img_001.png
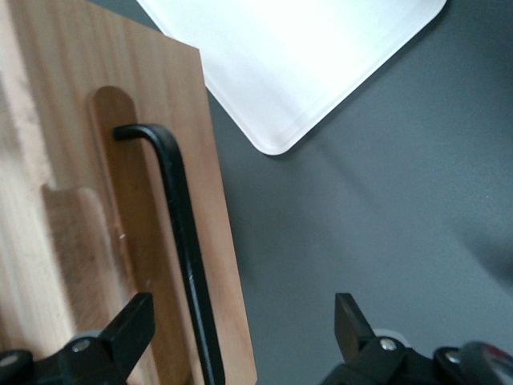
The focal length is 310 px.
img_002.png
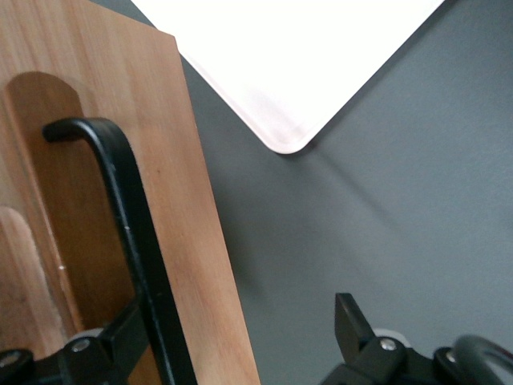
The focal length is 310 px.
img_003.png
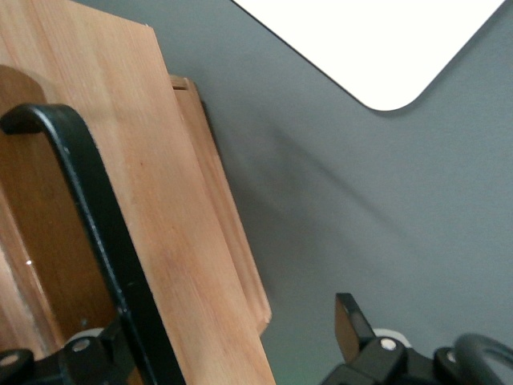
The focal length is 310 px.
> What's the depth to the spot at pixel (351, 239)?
~14.2 in
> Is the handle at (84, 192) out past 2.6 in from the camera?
yes
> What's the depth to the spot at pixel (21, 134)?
~5.2 in
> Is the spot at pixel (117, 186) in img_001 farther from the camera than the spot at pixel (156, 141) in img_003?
no
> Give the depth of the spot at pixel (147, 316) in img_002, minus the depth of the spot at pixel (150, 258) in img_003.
-1.7 in
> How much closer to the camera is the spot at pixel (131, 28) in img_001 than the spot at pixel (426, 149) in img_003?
5.1 in
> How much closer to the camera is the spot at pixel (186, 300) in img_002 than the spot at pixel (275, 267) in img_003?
9.4 in
